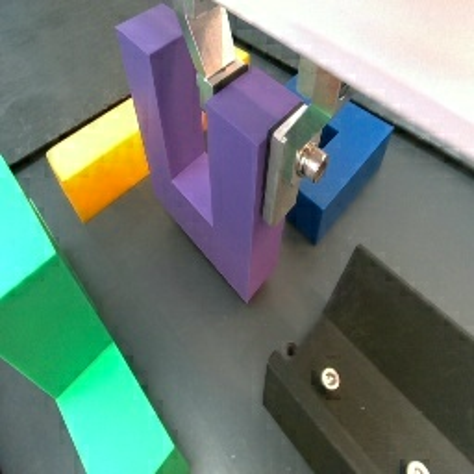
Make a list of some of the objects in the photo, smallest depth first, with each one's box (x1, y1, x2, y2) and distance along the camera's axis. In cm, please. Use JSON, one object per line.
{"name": "green block", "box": [0, 156, 56, 300], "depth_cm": 10.2}
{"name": "green block", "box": [0, 254, 111, 398], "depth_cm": 11.2}
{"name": "green block", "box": [57, 344, 189, 474], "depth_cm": 12.4}
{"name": "black metal bracket", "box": [263, 246, 474, 474], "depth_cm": 16.4}
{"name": "yellow block", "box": [46, 100, 150, 222], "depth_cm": 22.9}
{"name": "blue block", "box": [287, 102, 393, 244], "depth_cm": 23.2}
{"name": "yellow block", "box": [235, 48, 250, 65], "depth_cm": 29.3}

